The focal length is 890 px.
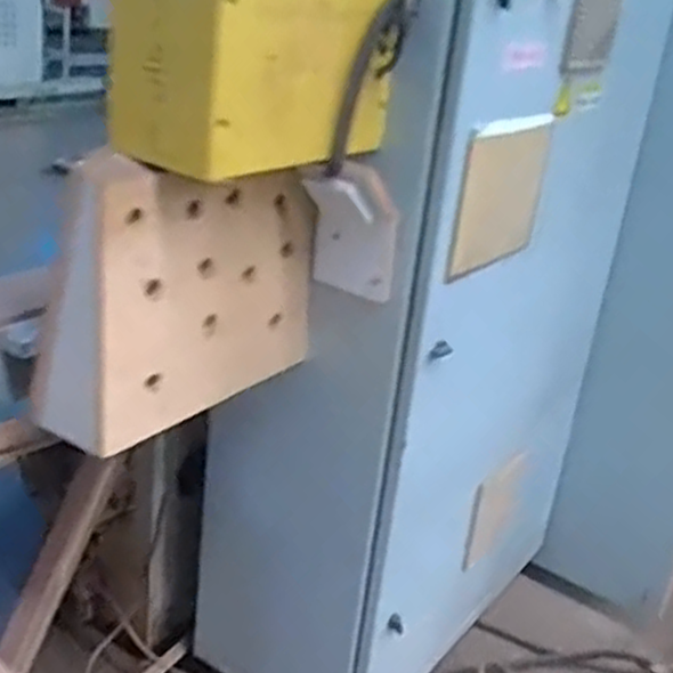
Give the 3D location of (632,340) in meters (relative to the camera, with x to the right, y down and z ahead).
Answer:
(0.665, 0.008, 2.019)

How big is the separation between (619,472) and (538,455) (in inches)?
11.45

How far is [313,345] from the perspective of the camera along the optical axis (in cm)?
144.6

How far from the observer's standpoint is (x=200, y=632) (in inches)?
71.63

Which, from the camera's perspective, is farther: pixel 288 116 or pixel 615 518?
pixel 615 518

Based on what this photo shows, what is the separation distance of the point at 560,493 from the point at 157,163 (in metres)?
1.487

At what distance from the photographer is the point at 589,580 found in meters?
2.176

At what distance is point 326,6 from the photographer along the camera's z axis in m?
1.014

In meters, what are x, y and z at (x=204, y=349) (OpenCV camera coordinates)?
(-0.181, 0.018, 1.213)

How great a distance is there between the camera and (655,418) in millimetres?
2062

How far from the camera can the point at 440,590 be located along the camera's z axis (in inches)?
69.25

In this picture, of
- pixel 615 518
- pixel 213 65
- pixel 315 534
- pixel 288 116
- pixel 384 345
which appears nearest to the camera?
pixel 213 65

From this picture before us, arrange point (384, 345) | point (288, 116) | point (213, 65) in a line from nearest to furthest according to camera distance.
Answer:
point (213, 65)
point (288, 116)
point (384, 345)

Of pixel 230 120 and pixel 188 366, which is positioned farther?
pixel 188 366

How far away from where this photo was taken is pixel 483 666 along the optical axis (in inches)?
77.87

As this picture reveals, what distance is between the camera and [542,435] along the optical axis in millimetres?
1936

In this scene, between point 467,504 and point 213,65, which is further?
point 467,504

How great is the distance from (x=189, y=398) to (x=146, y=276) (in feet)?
0.692

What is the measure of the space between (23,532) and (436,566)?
98.8 centimetres

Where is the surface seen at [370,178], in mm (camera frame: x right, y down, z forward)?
(46, -216, 1208)

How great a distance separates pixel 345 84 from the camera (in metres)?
1.110

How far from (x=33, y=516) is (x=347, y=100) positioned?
140.4cm

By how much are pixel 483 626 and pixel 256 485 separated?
72.1cm
